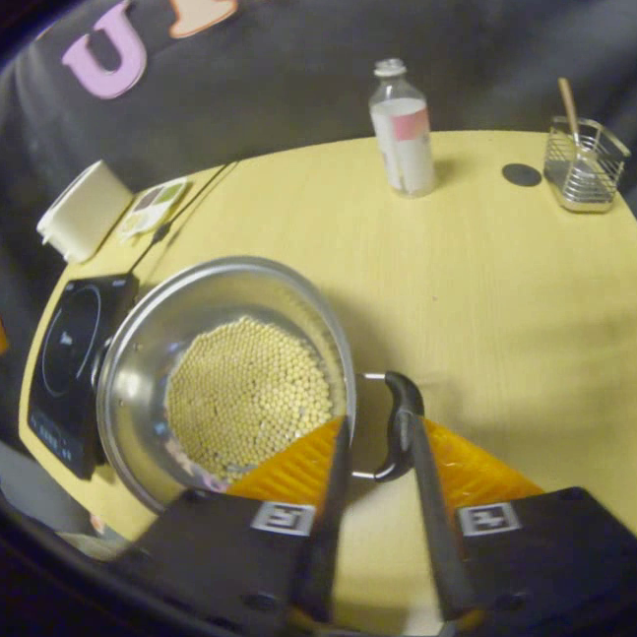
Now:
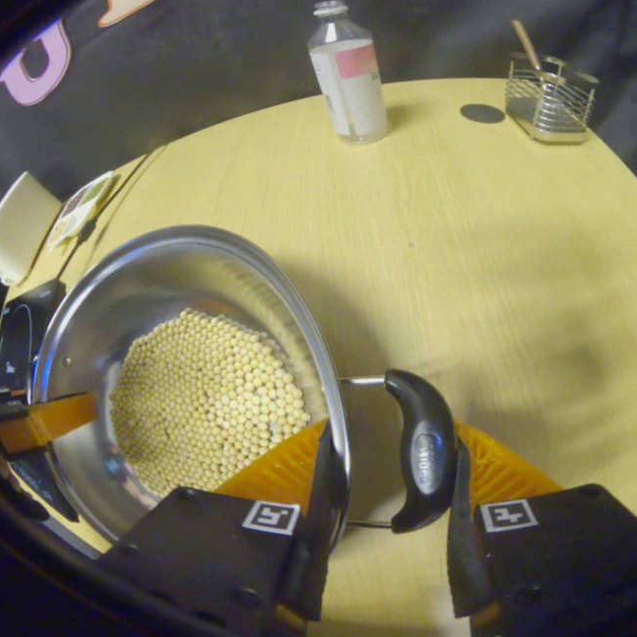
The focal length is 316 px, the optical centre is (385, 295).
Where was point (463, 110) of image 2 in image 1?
[504, 170]
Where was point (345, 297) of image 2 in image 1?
[374, 332]
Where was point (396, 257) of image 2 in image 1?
[421, 305]
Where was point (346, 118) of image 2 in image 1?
[398, 174]
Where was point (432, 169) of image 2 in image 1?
[467, 229]
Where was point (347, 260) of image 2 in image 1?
[381, 302]
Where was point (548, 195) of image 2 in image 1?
[563, 262]
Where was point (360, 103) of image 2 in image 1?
[411, 163]
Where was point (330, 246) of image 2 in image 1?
[370, 288]
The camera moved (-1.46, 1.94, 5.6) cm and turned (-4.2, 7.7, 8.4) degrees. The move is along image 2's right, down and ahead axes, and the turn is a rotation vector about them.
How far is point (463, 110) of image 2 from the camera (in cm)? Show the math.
Match in image 1: (504, 170)
Lens distortion: too large to triangulate
Estimated depth ≈ 32.5 cm
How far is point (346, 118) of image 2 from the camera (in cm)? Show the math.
Match in image 1: (398, 174)
Lens distortion: too large to triangulate
Estimated depth ≈ 27.0 cm
